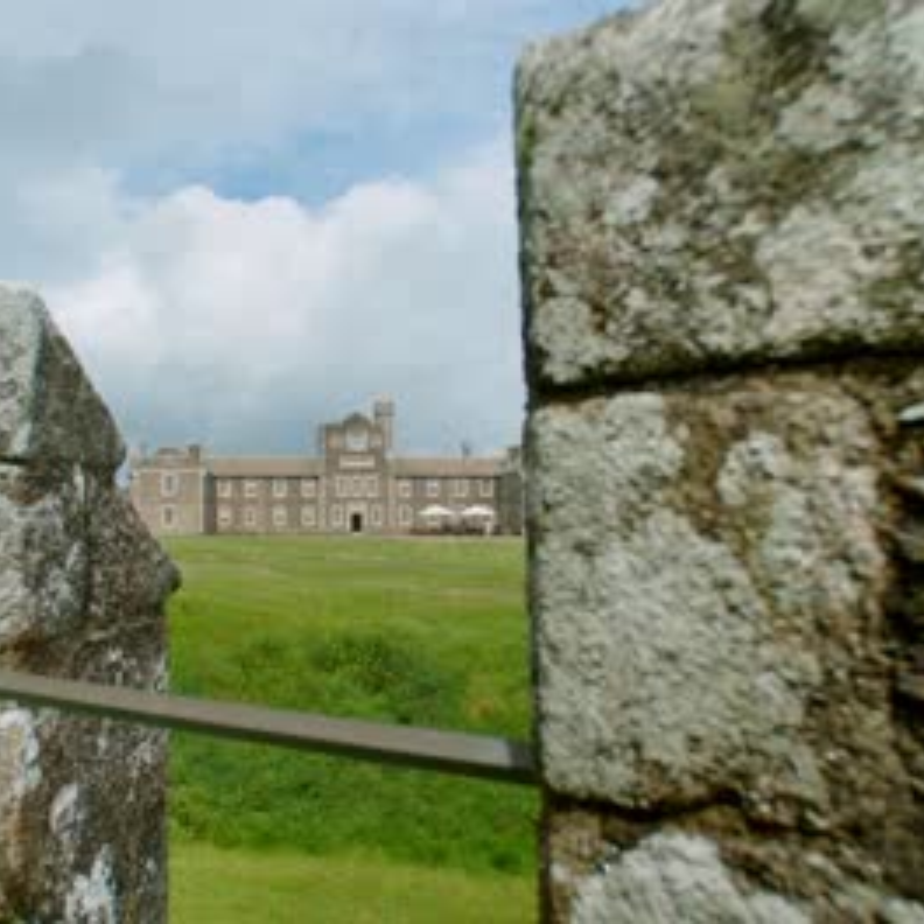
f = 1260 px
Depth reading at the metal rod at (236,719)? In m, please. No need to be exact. The camera is 1.3m from the metal rod at (236,719).
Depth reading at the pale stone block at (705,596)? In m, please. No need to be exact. The camera is 1.2m from the pale stone block at (705,596).
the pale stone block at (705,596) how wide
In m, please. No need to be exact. Around 0.3m, I'd say.
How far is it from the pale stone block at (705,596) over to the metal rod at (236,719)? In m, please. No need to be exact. Around 0.5m, point to point.
